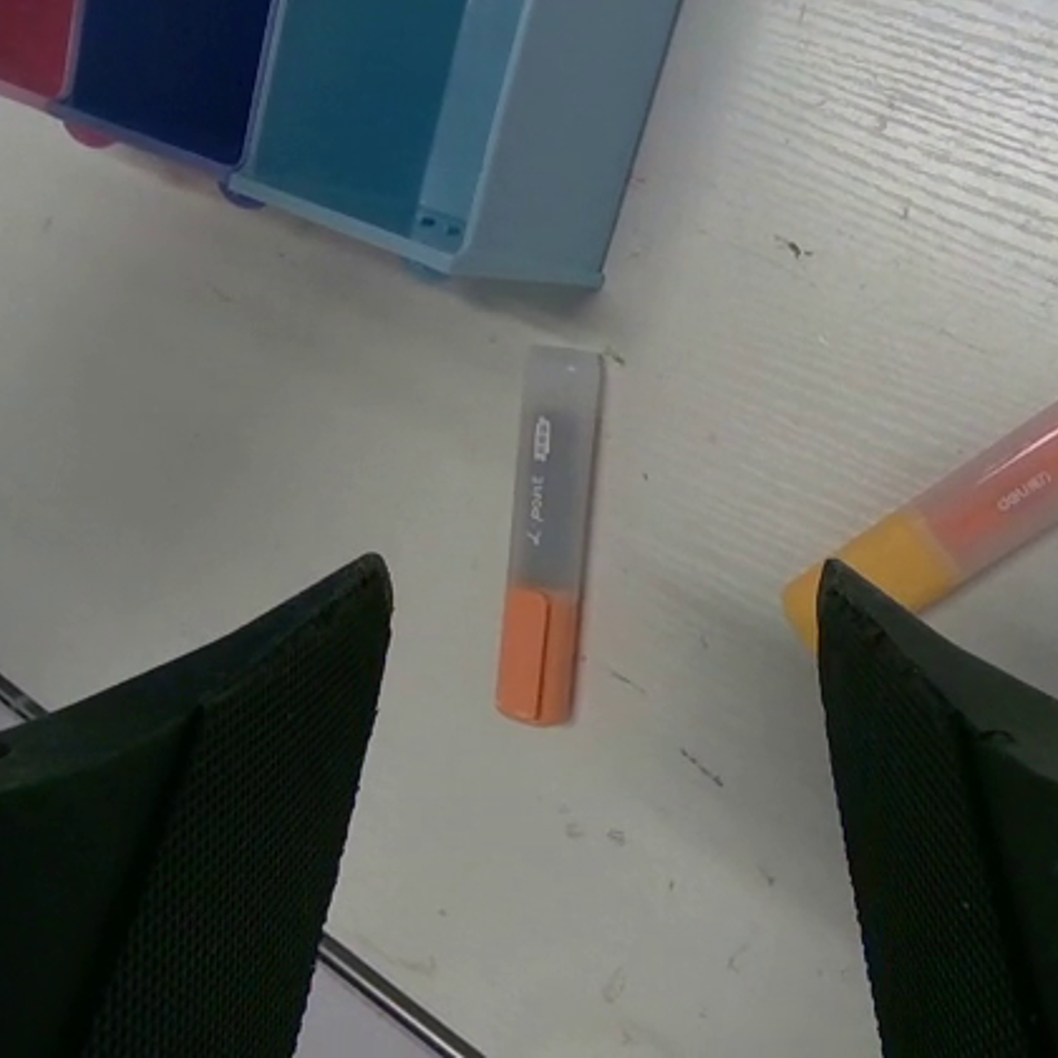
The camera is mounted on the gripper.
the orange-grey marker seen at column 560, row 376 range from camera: 11.5 in
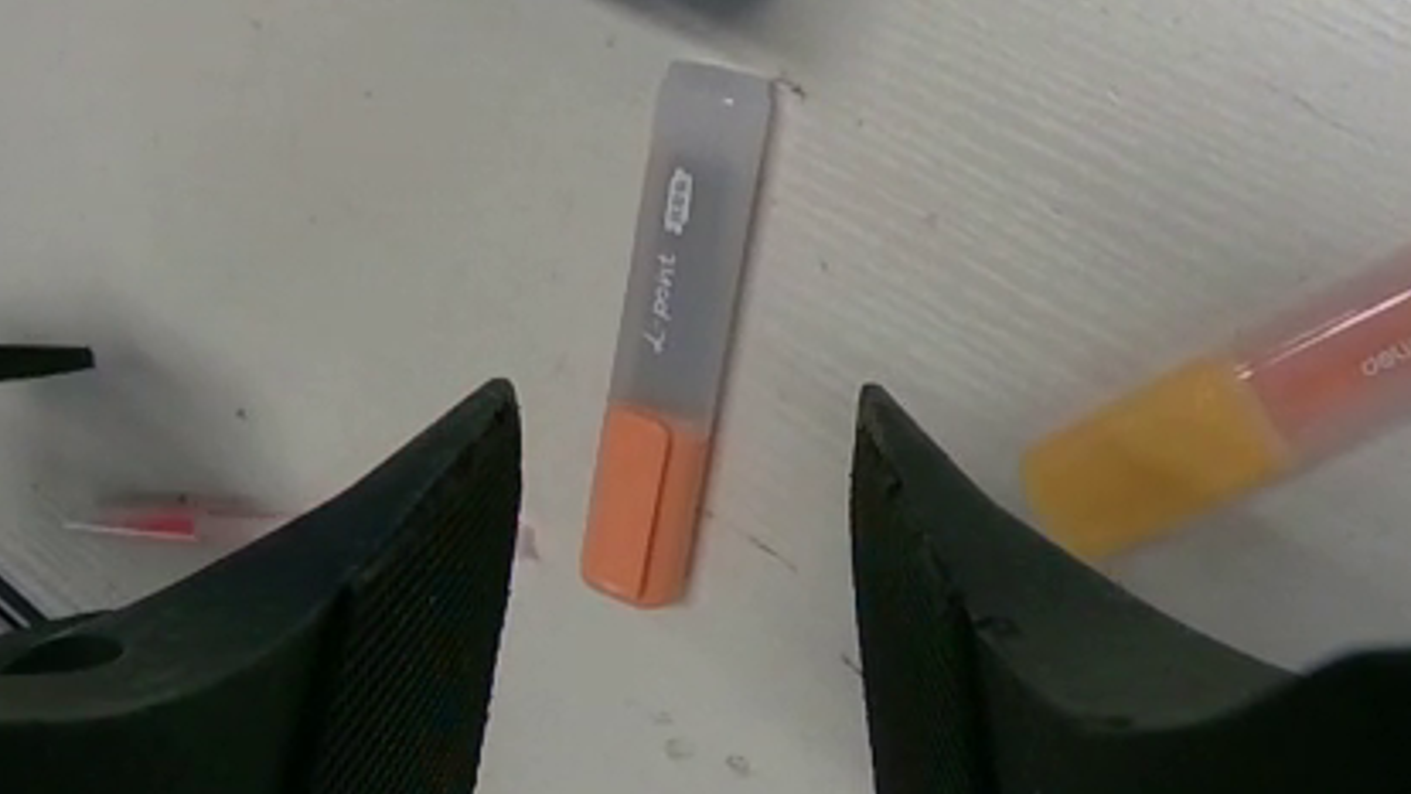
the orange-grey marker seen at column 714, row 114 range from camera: 10.6 in
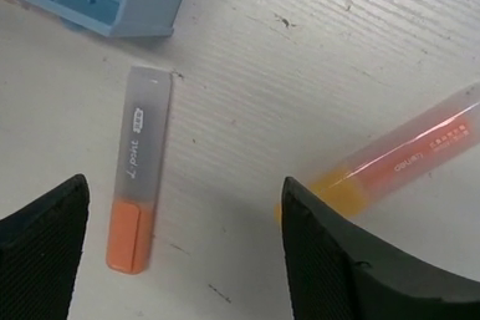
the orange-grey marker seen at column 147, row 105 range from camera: 10.1 in
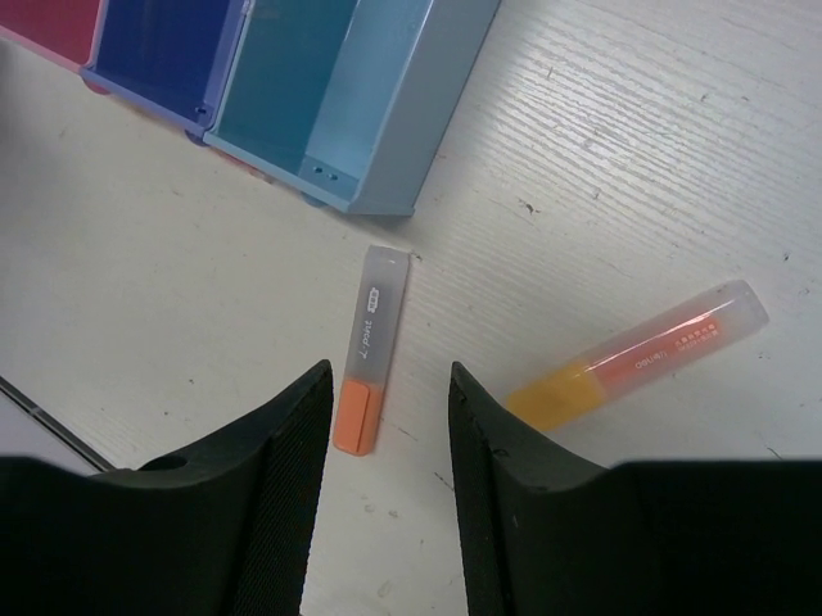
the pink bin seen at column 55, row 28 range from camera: 10.7 in
